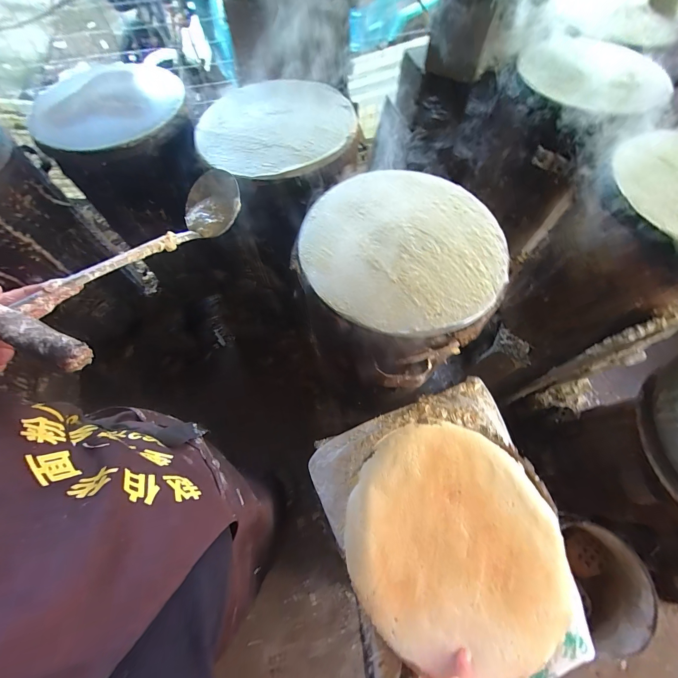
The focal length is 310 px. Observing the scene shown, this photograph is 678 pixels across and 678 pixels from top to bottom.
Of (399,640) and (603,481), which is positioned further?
(603,481)

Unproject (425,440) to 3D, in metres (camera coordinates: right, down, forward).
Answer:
(0.162, 0.192, 0.581)

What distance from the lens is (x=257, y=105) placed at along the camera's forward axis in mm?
754

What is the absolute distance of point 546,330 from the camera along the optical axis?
3.004 ft

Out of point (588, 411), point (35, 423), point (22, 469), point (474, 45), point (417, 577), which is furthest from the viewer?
point (588, 411)

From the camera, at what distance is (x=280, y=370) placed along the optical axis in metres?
1.39

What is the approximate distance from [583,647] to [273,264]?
3.418 feet

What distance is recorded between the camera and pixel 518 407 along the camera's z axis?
3.981ft

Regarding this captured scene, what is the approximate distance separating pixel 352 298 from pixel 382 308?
0.05 metres

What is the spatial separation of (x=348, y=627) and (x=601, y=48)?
72.66 inches

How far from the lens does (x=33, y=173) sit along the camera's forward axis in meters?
0.80

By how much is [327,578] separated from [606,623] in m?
0.79

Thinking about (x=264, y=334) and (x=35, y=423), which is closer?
(x=35, y=423)

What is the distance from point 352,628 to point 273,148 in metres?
1.44

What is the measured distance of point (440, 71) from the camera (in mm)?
1017

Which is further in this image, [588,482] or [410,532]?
[588,482]

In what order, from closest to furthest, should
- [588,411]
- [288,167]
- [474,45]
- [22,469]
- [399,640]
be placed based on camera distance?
[22,469] → [399,640] → [288,167] → [474,45] → [588,411]

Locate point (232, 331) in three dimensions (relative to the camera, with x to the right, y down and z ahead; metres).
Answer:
(-0.492, -0.033, 1.427)

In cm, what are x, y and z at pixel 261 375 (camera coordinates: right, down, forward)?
(-35.1, 16.7, 140.5)

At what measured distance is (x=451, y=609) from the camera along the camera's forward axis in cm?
47.4

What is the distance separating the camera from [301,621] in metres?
1.03

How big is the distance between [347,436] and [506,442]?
332 millimetres

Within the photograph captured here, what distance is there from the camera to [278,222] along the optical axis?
2.577 feet
